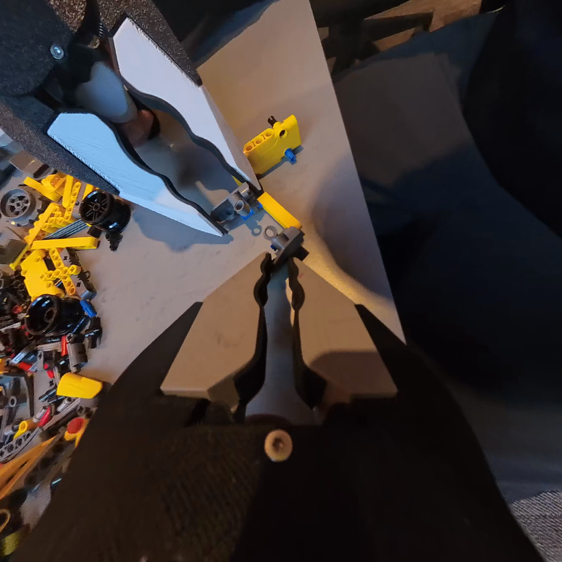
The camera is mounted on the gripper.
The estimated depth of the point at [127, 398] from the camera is 6.2 cm.
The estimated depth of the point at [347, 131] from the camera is 28.8 cm.
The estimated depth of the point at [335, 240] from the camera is 15.4 cm.
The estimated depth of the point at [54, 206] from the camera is 21.9 cm.
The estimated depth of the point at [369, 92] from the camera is 28.5 cm.
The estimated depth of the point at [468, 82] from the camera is 24.9 cm.
